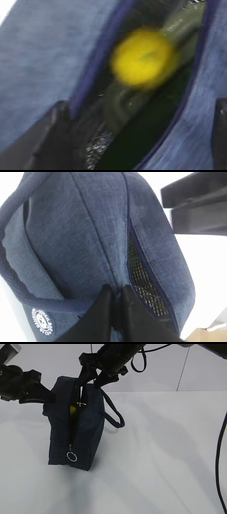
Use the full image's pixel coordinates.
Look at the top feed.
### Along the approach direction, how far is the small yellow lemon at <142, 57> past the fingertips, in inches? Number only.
1.5

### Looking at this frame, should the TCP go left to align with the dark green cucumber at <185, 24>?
No.

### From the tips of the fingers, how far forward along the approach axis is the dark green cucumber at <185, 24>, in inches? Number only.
1.9

